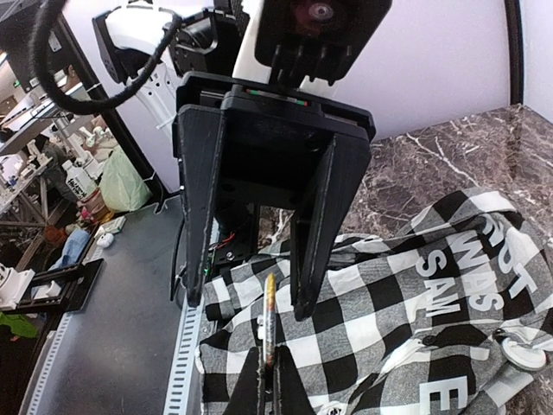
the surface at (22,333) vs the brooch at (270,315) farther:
The surface at (22,333).
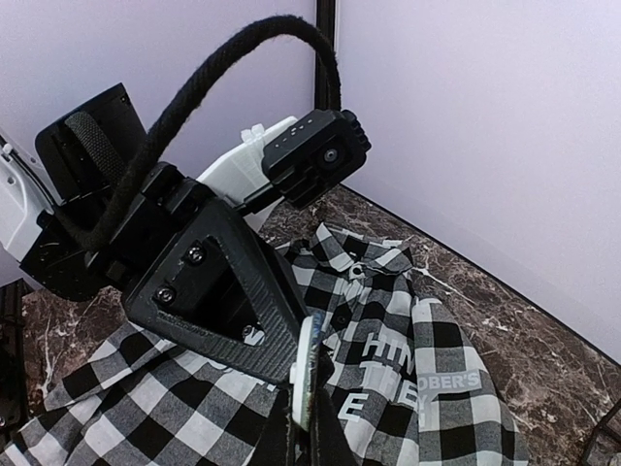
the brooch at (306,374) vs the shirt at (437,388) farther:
The shirt.
